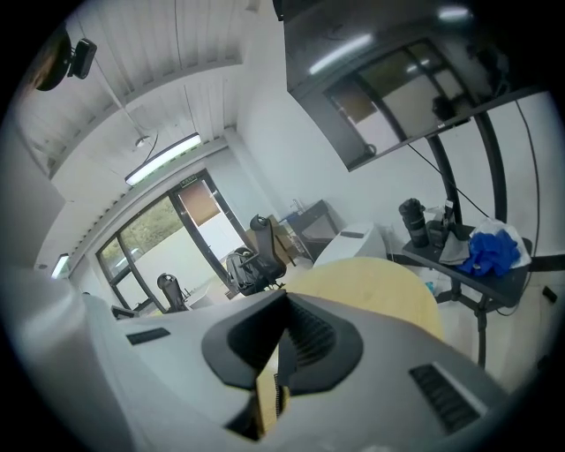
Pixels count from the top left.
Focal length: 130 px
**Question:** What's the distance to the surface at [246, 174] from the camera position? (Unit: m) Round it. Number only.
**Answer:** 2.2

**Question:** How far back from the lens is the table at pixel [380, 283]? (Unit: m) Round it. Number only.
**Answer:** 0.3

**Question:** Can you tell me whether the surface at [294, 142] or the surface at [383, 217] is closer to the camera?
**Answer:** surface at [383, 217]

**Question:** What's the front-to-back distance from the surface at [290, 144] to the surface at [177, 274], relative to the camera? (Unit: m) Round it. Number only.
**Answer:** 0.8

